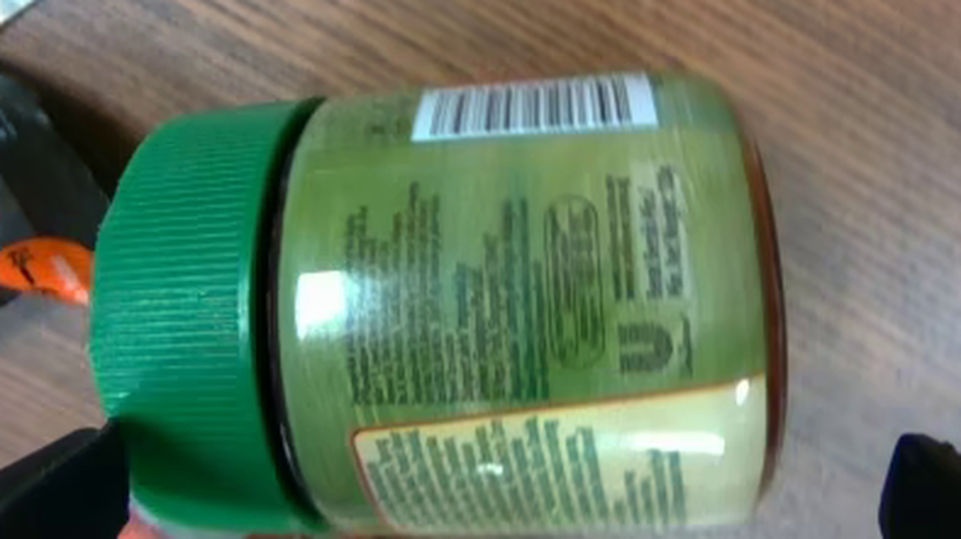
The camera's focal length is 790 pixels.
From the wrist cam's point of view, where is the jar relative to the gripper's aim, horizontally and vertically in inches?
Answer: 0.3 inches to the left, then 1.0 inches up
